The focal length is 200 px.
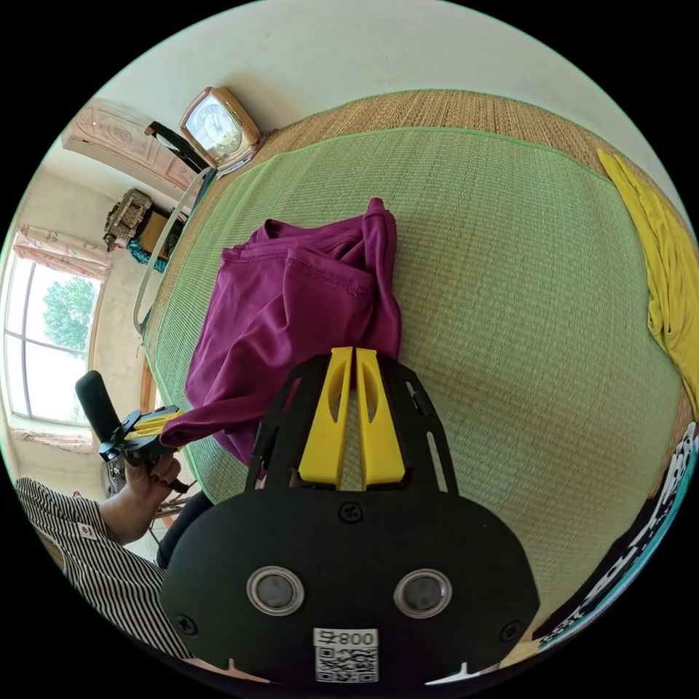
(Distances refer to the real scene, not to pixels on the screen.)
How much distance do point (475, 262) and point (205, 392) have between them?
17.65 inches

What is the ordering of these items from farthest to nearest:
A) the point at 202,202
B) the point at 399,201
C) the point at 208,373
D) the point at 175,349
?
the point at 202,202 → the point at 175,349 → the point at 208,373 → the point at 399,201

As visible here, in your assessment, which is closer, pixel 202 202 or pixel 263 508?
pixel 263 508

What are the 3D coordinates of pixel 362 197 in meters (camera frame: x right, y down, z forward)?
(0.018, -0.231, 0.248)

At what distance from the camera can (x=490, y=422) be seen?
152 mm

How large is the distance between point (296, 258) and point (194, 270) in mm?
534

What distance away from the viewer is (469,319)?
17.5cm

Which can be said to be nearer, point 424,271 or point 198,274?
point 424,271

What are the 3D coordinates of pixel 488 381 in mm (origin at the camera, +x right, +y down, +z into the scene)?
(127, 25, 159)

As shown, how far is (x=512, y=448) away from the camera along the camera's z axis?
5.40 inches

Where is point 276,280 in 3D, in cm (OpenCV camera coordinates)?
(-11.1, -11.0, 28.2)

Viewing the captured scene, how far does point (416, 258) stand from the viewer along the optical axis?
0.205 meters

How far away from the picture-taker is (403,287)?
20.7 centimetres

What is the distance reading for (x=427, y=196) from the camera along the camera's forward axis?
206mm

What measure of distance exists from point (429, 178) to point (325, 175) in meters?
0.199

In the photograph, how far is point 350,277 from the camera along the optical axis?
0.190 metres

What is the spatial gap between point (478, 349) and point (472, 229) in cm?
13.8

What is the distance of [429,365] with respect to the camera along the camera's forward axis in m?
0.186

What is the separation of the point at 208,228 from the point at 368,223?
65.8cm

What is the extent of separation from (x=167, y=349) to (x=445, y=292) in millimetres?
737

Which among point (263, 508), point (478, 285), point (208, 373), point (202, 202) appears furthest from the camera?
point (202, 202)

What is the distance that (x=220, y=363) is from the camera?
30.2 centimetres

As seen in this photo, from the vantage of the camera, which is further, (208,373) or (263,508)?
(208,373)
